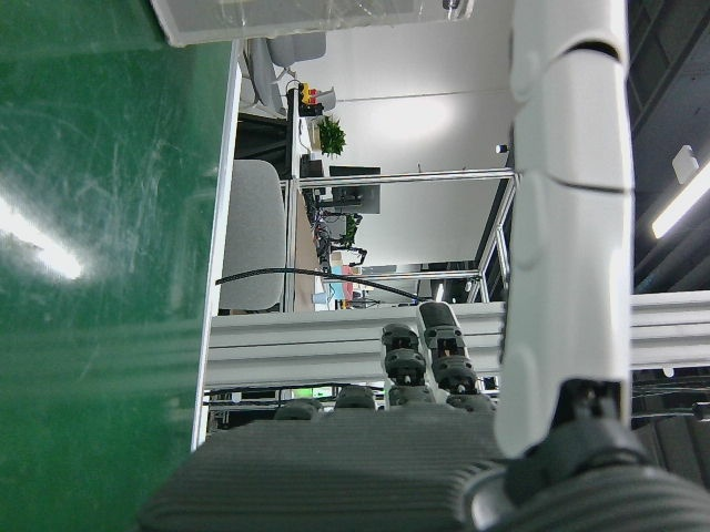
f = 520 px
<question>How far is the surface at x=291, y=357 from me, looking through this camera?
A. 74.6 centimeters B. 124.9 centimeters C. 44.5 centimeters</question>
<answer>C</answer>
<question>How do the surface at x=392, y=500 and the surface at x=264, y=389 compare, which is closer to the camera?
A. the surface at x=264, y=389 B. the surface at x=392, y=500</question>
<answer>B</answer>
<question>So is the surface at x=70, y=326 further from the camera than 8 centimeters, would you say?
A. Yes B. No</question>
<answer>A</answer>
